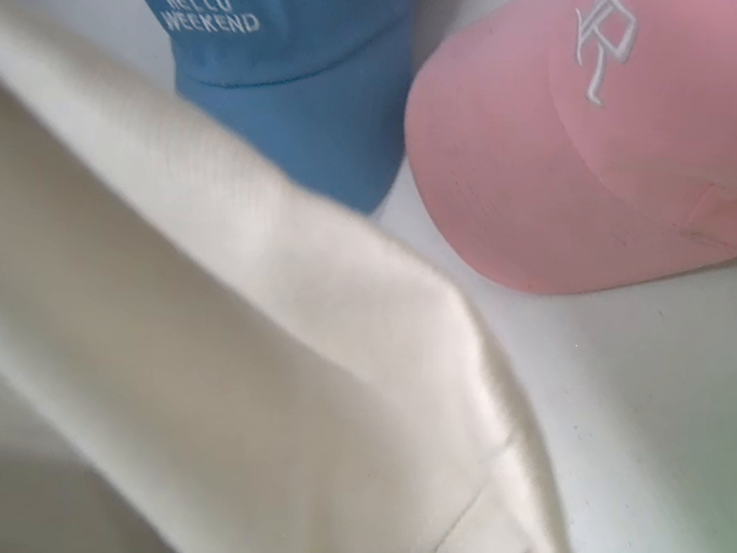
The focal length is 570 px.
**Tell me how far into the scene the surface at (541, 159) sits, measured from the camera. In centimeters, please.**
25.7 centimeters.

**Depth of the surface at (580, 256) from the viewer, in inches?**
10.4 inches.

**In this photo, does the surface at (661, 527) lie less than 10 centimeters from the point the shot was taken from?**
No.

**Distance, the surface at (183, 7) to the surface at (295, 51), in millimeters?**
51 millimeters.

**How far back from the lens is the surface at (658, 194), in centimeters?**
22.6 centimeters.

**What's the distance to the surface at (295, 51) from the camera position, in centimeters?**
30.8 centimeters.

